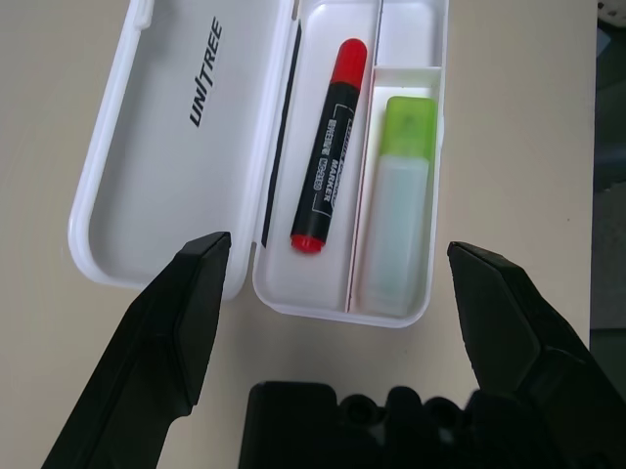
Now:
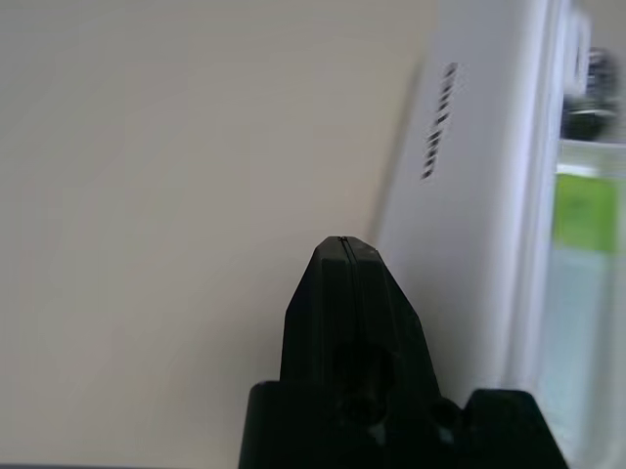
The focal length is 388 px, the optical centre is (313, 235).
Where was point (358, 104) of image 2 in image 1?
hidden
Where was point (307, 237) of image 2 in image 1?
hidden
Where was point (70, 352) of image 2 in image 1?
[10, 314]
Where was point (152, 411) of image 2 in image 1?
[93, 346]
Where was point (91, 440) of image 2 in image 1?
[46, 378]
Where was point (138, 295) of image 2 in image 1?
[62, 256]
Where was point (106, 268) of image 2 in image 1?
[27, 237]
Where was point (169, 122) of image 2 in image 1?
[60, 92]
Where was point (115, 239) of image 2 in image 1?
[30, 211]
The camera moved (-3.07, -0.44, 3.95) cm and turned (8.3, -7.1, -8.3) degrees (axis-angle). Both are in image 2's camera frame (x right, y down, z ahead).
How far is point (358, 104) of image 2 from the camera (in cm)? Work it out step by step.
Match in image 1: hidden, so can't triangulate
Estimated depth ≈ 21.9 cm
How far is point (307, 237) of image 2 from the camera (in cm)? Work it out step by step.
Match in image 1: hidden, so can't triangulate
Estimated depth ≈ 19.0 cm
